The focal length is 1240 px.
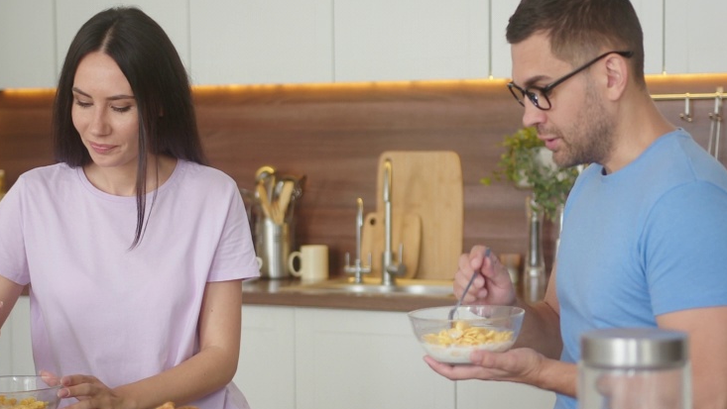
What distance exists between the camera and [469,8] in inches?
137

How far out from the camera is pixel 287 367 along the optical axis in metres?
3.50

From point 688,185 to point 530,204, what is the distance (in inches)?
73.8

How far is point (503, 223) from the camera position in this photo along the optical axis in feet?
12.5

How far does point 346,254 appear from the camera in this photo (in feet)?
13.2

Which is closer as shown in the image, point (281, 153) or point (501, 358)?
point (501, 358)

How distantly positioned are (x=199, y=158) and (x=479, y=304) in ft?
2.03

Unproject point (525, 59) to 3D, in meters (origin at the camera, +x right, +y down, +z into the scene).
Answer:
(0.25, -0.22, 1.93)

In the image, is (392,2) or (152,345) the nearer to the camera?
(152,345)

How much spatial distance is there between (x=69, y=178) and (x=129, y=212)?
0.47ft

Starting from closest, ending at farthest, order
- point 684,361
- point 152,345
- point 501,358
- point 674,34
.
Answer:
point 684,361, point 501,358, point 152,345, point 674,34

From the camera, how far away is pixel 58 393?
1.85 metres

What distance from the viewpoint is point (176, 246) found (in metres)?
2.24

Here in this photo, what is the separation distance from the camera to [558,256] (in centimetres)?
211

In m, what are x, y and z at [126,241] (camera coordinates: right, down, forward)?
(-0.43, 0.07, 2.25)

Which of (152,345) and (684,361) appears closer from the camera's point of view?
(684,361)

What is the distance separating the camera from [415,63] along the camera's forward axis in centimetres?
356

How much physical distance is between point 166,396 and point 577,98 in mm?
822

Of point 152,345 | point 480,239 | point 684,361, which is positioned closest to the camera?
point 684,361

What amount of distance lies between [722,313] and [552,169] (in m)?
1.96

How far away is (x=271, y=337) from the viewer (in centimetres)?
352

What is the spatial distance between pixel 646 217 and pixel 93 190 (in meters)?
1.03

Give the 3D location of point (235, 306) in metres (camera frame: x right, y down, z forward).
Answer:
(-0.23, 0.19, 2.27)
